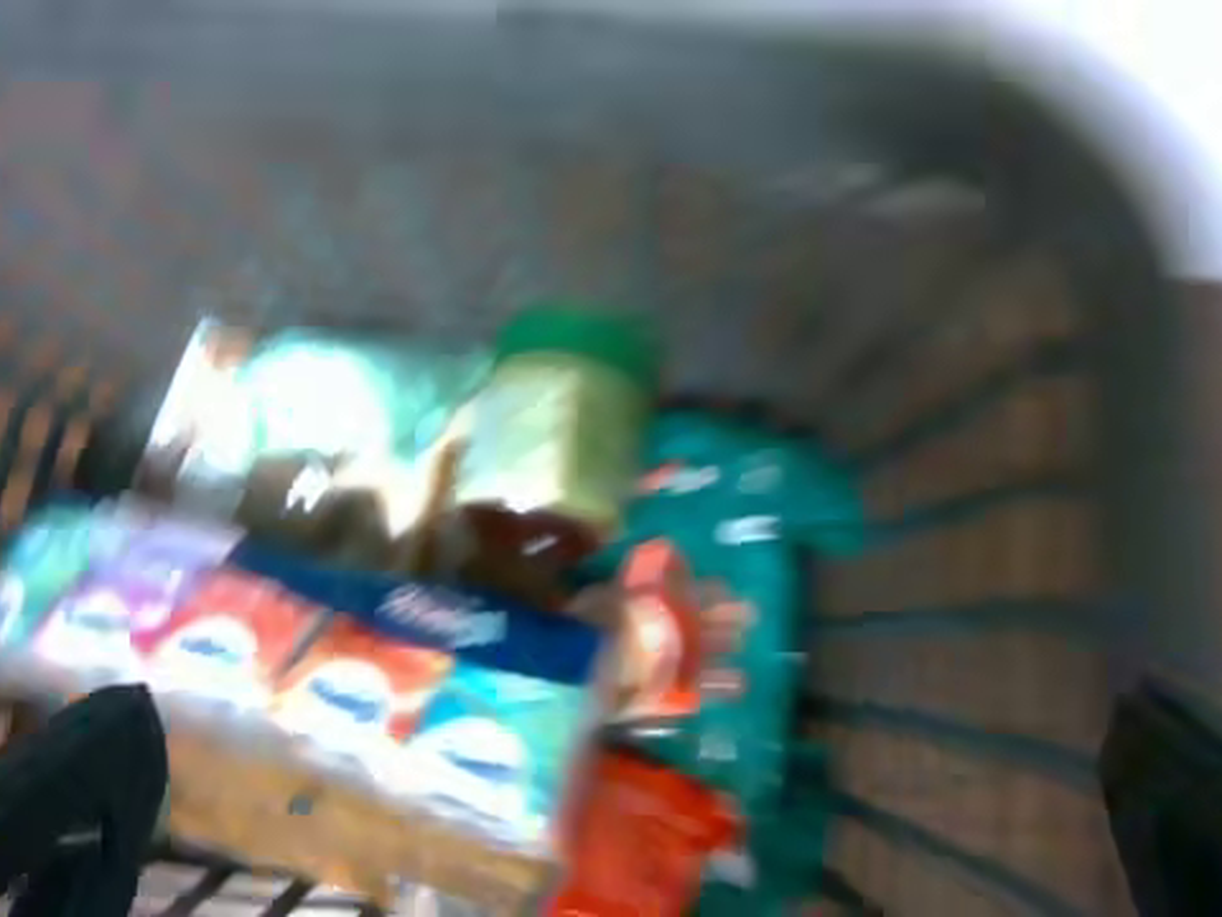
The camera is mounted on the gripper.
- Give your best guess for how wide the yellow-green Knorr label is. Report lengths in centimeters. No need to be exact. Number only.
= 6
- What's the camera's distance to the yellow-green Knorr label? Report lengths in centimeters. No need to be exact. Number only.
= 30
